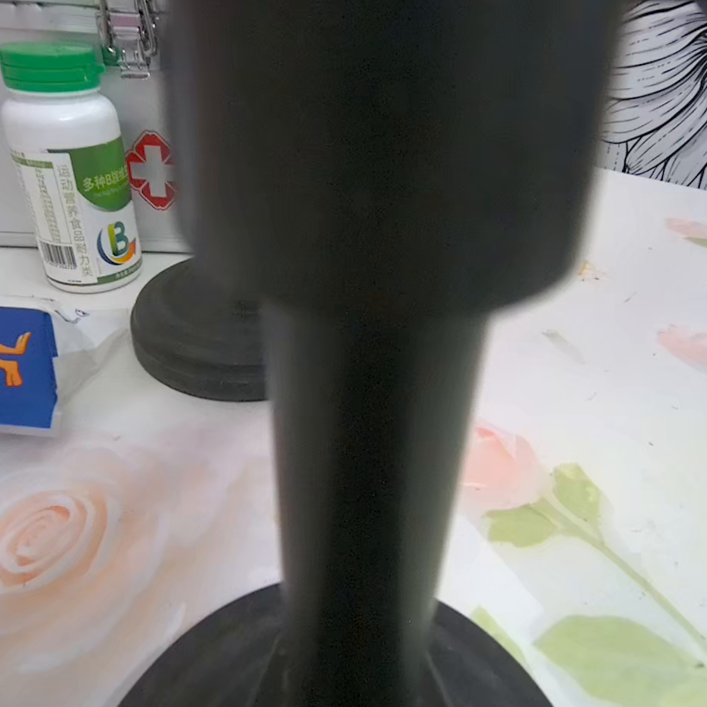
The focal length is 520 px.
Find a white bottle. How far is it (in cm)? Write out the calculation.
Pixel: (62, 128)
Endpoints: (19, 176), (124, 149)
Apparent span = √((124 - 19)² + (176 - 149)²) = 108 px
Real span ≈ 5.0 cm
Distance = focal length × real span / apparent span = 520 × 5.0 / 108 = 24.1 cm
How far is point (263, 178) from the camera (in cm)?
3.4
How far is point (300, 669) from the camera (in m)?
0.057
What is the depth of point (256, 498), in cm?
18.3
